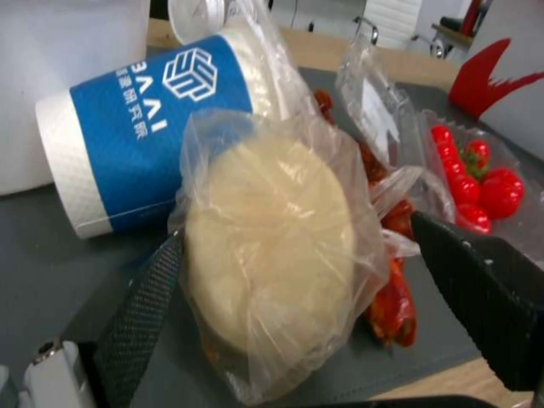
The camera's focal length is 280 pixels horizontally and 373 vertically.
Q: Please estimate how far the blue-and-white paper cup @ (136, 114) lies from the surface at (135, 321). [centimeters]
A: 8.3 centimeters
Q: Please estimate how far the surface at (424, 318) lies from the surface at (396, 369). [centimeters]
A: 3.8 centimeters
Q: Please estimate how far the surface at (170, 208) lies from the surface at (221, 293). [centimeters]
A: 6.2 centimeters
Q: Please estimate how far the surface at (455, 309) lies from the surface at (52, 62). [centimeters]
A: 19.6 centimeters
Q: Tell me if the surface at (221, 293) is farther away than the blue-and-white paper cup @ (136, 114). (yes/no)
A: no
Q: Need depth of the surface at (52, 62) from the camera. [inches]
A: 5.5 inches
